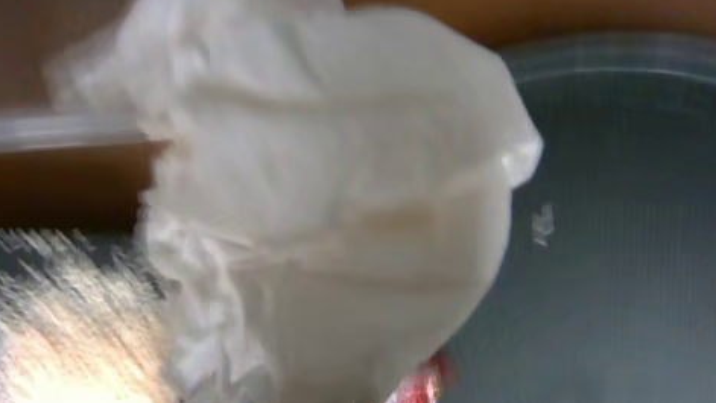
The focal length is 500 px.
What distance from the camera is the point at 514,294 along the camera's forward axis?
0.869ft

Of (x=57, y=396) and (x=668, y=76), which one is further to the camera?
(x=57, y=396)

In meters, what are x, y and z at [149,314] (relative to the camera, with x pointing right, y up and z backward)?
(-0.116, -0.063, -0.266)

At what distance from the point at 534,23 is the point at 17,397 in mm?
354

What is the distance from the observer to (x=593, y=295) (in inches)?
10.41

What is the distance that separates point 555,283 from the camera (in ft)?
0.865

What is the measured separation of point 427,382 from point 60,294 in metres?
0.209

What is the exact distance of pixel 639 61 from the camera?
0.766 ft

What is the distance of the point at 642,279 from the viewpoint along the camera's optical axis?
0.862 feet

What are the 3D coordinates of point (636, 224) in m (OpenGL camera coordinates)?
(0.137, -0.011, -0.258)

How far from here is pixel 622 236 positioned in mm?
259

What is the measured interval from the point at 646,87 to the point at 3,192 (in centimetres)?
33.9

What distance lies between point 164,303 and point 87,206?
2.73 inches

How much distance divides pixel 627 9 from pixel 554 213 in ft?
0.335

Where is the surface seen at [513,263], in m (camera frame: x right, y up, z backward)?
(0.078, -0.032, -0.262)

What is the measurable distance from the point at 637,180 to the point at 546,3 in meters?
0.097

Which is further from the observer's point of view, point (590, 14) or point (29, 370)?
point (29, 370)

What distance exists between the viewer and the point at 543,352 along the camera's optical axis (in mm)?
270

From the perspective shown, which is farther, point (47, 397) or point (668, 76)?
point (47, 397)

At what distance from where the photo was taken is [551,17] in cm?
24.4

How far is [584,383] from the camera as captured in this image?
0.893ft
